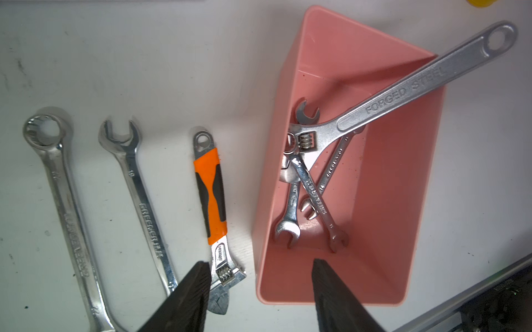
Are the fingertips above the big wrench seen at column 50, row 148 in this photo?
no
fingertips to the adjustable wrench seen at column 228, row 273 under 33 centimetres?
yes
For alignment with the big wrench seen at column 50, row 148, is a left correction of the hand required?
yes
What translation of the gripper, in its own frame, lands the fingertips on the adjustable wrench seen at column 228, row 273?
left by 0.041 metres; down by 0.119 metres; forward by 0.079 metres
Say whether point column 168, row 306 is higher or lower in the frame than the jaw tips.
lower
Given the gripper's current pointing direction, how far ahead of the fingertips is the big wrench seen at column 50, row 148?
approx. 0.109 metres
